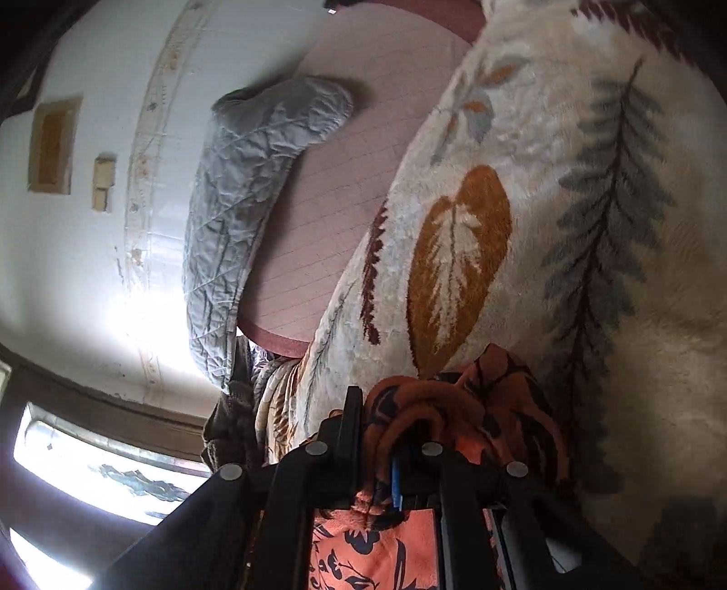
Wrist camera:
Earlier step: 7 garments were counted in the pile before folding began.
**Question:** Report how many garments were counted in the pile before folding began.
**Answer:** 7 garments

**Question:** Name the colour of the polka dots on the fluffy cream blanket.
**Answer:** No polka dots; it has leaves.

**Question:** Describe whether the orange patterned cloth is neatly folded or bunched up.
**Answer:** The orange patterned cloth is bunched up near the gripper.

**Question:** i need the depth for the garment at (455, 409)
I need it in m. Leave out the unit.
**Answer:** 0.10

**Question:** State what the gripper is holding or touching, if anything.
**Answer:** Orange cloth with a dark floral pattern

